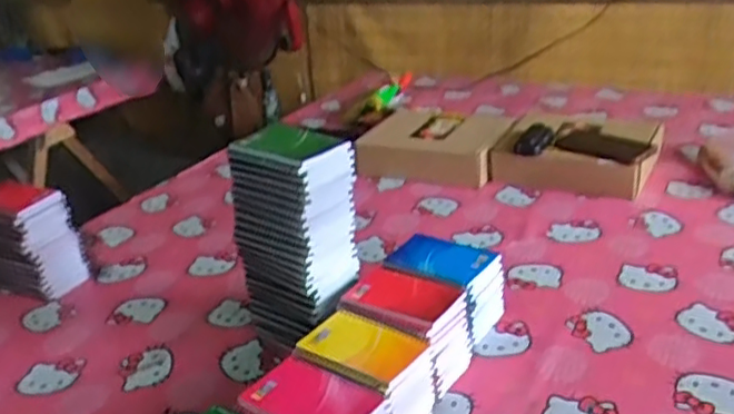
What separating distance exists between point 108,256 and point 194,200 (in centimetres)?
30.5

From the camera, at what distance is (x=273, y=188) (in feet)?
2.79

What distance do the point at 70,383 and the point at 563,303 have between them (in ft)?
2.29

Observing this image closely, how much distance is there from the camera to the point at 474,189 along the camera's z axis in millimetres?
1428

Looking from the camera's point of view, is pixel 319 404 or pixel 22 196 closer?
pixel 319 404

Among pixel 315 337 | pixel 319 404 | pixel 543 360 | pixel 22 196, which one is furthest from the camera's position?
pixel 22 196

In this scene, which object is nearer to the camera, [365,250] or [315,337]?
[315,337]

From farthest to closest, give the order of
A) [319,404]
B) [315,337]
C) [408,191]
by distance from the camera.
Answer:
1. [408,191]
2. [315,337]
3. [319,404]

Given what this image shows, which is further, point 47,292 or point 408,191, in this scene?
point 408,191

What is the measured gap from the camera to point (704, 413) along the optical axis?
2.641 ft

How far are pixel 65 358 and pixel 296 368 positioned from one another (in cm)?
44.0

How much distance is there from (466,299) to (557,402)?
0.16 m

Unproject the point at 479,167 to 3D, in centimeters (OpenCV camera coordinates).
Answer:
(22.2, -7.8, 141.0)

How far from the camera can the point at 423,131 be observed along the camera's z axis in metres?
1.50

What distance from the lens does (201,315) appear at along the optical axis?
3.531ft

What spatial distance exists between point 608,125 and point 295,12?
1.30m

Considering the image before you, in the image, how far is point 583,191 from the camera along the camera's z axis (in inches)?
55.46

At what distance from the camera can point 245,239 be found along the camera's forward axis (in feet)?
3.03

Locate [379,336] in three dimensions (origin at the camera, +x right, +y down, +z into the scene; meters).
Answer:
(0.015, 0.147, 0.813)

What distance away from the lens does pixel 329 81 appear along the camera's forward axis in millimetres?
2563

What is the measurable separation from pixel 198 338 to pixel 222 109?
5.735ft

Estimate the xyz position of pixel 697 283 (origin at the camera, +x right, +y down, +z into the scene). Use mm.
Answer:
(493, 113, 1066)

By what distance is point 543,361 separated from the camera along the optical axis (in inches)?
35.58
